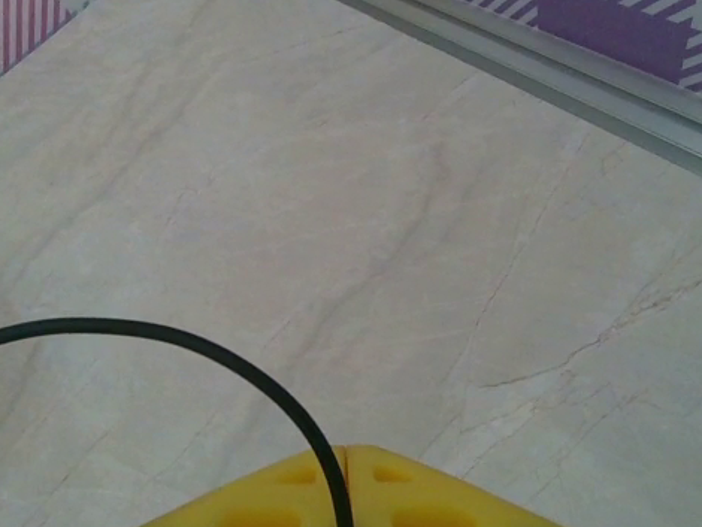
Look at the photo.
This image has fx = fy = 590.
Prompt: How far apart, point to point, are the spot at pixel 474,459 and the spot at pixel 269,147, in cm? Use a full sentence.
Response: The vector from the spot at pixel 474,459 to the spot at pixel 269,147 has a length of 17.9 centimetres.

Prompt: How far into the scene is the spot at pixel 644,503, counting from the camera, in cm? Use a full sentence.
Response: The range from the camera to the spot at pixel 644,503 is 17.2 centimetres.

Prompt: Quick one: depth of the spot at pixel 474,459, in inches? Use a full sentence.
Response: The distance from the camera to the spot at pixel 474,459 is 7.6 inches.

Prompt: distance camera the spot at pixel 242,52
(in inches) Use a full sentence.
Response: Measured from the camera, the spot at pixel 242,52 is 13.4 inches away.

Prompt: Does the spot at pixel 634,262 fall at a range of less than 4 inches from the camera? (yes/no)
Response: no

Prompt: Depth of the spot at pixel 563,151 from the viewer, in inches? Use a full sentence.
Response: The spot at pixel 563,151 sits 9.4 inches from the camera.

